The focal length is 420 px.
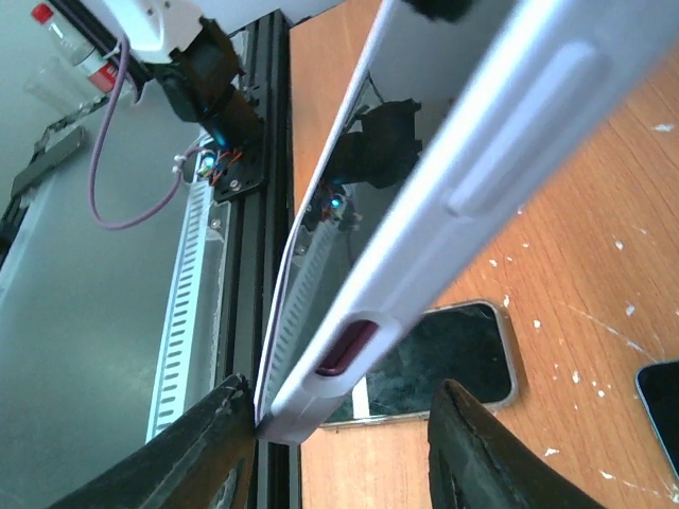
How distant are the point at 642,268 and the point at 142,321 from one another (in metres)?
0.458

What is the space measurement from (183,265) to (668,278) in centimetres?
43.9

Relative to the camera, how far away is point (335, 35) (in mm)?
581

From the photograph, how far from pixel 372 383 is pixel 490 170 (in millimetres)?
284

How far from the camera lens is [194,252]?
0.469 m

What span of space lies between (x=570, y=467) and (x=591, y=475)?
1.1cm

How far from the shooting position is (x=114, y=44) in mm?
715

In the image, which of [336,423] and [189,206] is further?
[189,206]

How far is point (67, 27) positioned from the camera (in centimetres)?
68.4

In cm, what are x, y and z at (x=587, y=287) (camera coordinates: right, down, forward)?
(17.0, 2.4, 28.1)

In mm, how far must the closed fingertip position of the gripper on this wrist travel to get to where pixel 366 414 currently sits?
215

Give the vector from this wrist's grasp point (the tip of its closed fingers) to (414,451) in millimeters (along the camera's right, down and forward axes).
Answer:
(49, 101, 181)

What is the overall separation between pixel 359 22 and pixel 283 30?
0.163m

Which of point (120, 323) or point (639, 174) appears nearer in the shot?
point (639, 174)

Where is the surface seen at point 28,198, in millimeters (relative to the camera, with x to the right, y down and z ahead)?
(-569, -98, 751)

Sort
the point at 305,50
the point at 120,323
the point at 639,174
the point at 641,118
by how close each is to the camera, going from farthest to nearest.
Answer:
the point at 305,50, the point at 120,323, the point at 641,118, the point at 639,174

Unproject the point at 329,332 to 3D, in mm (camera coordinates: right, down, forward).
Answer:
(-1, 11, 59)

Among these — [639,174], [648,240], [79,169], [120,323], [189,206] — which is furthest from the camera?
[79,169]

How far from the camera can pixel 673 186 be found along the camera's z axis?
291mm

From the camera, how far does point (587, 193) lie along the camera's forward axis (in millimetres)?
315

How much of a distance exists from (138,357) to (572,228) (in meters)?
0.419

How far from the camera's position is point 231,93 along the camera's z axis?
0.474m

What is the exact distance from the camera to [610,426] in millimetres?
239

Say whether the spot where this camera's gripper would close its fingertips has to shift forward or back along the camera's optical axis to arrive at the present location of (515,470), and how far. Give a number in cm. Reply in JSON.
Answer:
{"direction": "back", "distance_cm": 3.7}

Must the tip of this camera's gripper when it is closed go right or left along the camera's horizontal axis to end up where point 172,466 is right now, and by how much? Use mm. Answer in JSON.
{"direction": "left", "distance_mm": 25}

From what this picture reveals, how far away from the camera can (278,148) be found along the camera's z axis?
0.510 meters

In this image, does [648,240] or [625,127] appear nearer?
[648,240]
